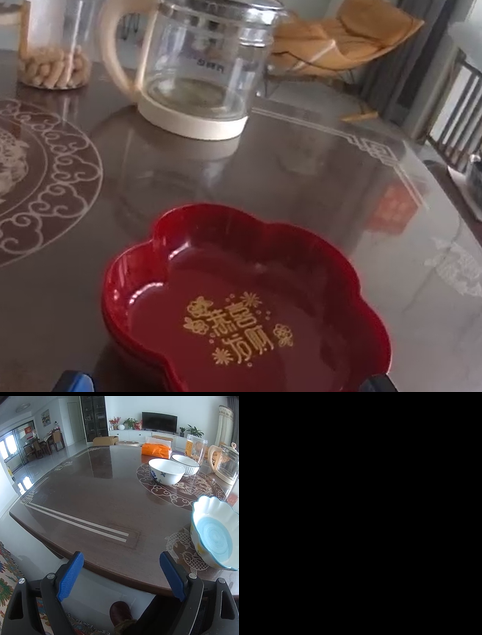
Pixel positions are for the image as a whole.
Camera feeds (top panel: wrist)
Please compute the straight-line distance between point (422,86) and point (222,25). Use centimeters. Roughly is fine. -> 229 centimeters
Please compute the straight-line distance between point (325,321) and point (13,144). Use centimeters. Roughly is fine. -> 34 centimeters
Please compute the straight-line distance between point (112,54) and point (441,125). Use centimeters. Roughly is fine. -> 218 centimeters
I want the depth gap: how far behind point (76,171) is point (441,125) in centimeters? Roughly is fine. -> 188 centimeters
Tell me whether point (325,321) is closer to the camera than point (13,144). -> yes
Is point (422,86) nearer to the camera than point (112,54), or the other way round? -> point (112,54)
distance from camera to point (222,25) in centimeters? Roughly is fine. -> 47 centimeters
